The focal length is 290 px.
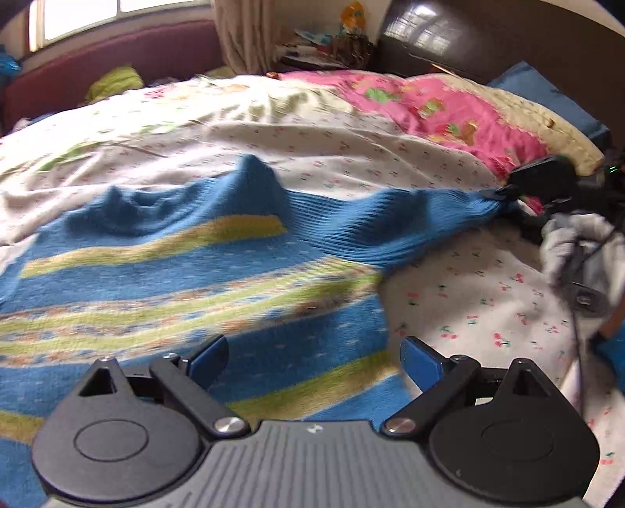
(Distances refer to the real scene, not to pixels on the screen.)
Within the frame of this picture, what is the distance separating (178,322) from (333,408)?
0.110m

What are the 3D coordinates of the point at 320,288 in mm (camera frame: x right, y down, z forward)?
(4, 12, 192)

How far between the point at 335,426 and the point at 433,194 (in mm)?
289

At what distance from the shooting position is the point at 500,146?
1.485 ft

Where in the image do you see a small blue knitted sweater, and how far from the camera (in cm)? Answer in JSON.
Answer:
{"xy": [188, 281], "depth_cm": 20.5}

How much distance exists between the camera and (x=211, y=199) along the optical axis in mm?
246

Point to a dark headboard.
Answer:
(508,39)

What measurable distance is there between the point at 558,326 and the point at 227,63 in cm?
196.9

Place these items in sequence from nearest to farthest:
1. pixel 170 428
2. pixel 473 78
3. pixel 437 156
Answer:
pixel 170 428 < pixel 437 156 < pixel 473 78

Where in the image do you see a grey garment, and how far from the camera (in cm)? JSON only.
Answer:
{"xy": [338, 224], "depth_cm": 25.8}

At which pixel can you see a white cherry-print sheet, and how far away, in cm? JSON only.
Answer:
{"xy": [481, 289], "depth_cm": 23.7}

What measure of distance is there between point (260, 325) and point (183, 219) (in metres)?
0.140

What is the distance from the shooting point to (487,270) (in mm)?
255

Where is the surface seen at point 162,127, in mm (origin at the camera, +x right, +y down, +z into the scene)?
(-263, -249, 410)

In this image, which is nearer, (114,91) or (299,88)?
(299,88)

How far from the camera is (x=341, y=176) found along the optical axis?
0.338m

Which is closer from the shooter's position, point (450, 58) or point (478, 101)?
point (478, 101)

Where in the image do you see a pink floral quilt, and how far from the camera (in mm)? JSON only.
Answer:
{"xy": [441, 106], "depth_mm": 566}

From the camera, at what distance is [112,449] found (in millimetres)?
42

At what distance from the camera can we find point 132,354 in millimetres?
157

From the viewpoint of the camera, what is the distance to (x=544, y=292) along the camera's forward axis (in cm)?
23.8

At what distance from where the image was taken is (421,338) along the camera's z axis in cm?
20.5
